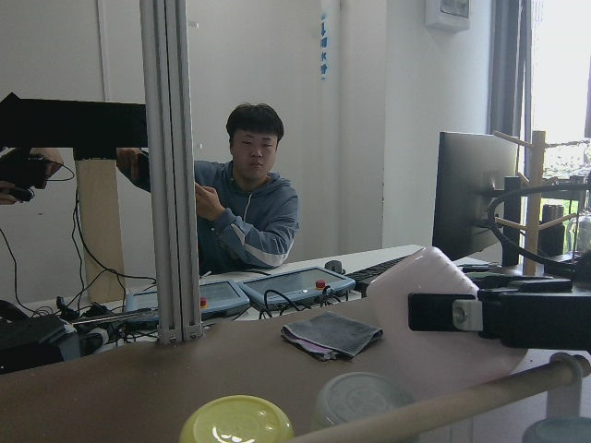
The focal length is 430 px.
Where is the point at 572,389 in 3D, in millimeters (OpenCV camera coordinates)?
(157, 94, 242)

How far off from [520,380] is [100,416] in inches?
17.99

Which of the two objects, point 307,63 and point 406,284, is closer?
point 406,284

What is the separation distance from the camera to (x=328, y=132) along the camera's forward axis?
2.823m

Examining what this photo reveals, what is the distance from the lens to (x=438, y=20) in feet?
8.454

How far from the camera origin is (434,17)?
257.8 cm

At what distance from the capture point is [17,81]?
85.10 inches

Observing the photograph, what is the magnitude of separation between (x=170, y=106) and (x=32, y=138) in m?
0.640

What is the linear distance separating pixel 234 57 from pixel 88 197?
1.783m

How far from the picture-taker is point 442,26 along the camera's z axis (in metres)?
2.644

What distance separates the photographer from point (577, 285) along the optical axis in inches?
10.51

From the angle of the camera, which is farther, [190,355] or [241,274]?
[241,274]

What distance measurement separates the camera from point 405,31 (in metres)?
2.536

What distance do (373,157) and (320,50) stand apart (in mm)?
813

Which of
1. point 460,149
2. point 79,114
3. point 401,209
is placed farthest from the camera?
point 401,209

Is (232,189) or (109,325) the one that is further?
(232,189)

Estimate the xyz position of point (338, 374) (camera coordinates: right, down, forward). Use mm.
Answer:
(58, 205, 587)

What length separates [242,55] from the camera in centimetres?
266.3

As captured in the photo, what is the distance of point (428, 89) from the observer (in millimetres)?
2730

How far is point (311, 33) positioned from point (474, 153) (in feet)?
6.787

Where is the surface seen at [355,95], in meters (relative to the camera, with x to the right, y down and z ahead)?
(0.370, -0.806, 2.692)

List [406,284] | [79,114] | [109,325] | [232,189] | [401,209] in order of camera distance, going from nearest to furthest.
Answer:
[406,284], [109,325], [79,114], [232,189], [401,209]

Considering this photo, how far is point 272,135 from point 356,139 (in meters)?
1.335
